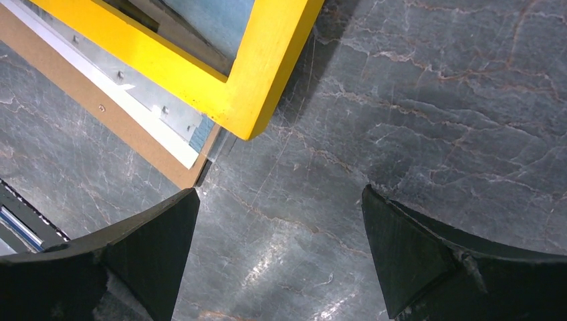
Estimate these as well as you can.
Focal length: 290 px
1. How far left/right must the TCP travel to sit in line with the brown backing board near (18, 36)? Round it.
left: 20 centimeters
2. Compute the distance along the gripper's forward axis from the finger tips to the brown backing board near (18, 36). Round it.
13 centimeters
